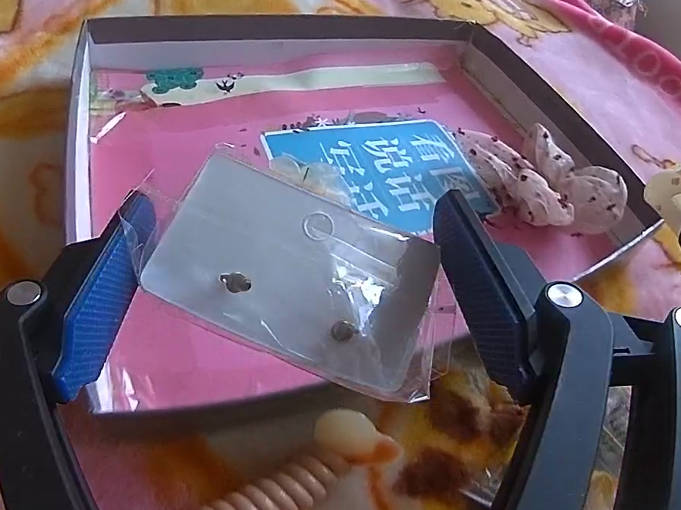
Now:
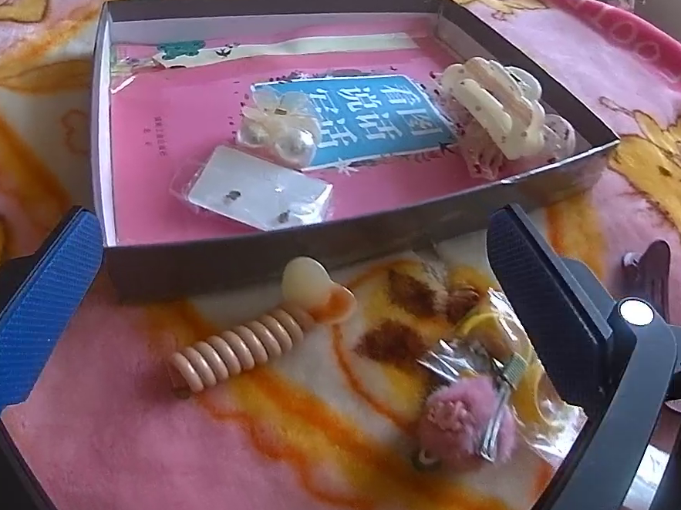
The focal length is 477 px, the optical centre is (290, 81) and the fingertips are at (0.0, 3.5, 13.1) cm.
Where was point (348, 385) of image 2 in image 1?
out of view
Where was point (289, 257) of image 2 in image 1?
[322, 404]
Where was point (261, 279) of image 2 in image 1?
[283, 413]
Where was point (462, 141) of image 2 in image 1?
[501, 209]
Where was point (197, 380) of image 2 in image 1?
out of view
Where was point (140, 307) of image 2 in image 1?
[141, 446]
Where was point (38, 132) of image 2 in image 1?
[1, 193]
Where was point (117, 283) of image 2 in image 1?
[108, 428]
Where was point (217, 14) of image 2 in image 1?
[219, 37]
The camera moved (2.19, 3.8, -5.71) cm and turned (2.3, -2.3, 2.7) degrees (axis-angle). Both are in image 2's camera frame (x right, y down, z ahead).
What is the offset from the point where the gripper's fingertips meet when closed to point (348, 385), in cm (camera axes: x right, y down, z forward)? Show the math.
In image 1: out of view, so can't triangulate
Depth by eye ≈ 15.7 cm
Right of the camera ≈ 2.2 cm
Down from the camera ≈ 11.9 cm
From the fingertips = (right, down, depth) - fingertips = (2.2, 11.9, 15.7) - (0.0, 3.5, 13.1) = (2.2, 8.4, 2.6) cm
Between the fingers? no
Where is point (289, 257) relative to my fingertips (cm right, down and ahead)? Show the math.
In image 1: (322, 404)
Lens distortion: too large to triangulate
Depth by eye ≈ 18.7 cm
Right of the camera ≈ 0.0 cm
Down from the camera ≈ 7.3 cm
From the fingertips = (right, down, depth) - fingertips = (0.0, 7.3, 18.7) - (0.0, 3.5, 13.1) = (0.0, 3.8, 5.6) cm
Between the fingers? no
